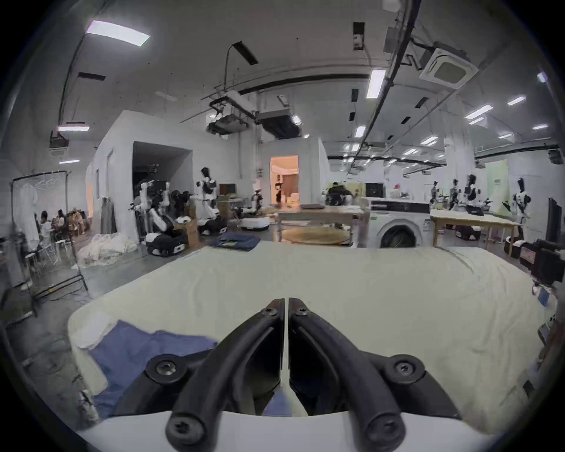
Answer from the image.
Does the gap between the lens and the surface at (204,132) exceed 2.2m? Return a boolean.
true

I need the actual distance from the surface at (268,83) to the surface at (163,152), not the on-screen one. Give it in m.
3.39

If I'm looking through this camera, how far away is the surface at (163,152) in m?
3.69

